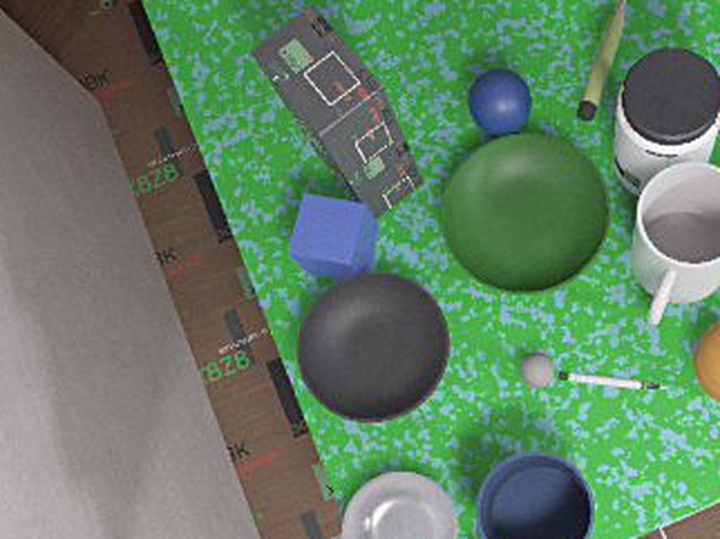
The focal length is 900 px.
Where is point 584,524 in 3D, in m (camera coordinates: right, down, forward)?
(0.183, 0.208, 0.698)

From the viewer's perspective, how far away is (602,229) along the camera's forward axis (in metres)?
0.75

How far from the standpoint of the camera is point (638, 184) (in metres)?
0.75

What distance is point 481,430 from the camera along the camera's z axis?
74.7 cm

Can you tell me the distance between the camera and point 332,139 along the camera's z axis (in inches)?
27.06

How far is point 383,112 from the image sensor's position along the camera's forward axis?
27.60 inches

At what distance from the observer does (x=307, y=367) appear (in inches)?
30.47

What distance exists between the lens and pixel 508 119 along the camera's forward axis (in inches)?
30.90

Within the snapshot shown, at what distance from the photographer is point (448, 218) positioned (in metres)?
0.79

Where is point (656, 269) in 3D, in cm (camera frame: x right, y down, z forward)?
(23.4, -0.1, 68.8)

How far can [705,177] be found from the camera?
2.256 feet

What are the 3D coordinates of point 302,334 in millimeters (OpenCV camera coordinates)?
(-45, 56, 776)
